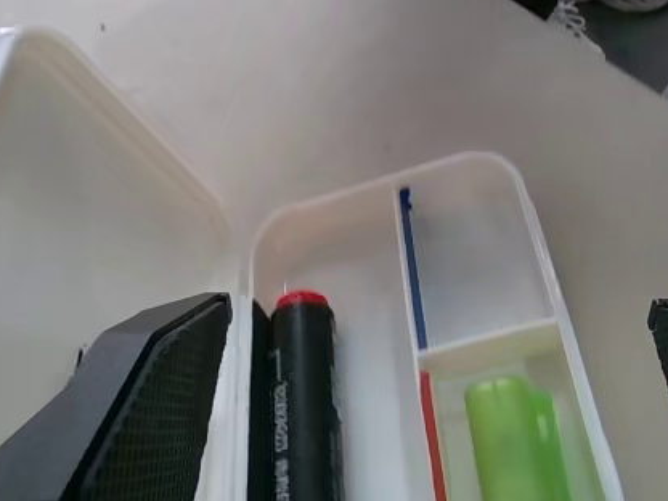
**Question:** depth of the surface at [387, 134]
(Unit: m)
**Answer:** ~0.230 m

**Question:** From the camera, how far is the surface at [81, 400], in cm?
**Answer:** ~6.8 cm

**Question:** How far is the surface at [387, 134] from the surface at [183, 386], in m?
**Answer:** ~0.163 m

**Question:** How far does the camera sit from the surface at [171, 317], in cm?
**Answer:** ~8.7 cm

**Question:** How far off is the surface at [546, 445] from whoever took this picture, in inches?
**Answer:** ~5.1 in

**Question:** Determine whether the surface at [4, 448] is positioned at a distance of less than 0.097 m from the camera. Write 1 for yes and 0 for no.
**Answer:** 1

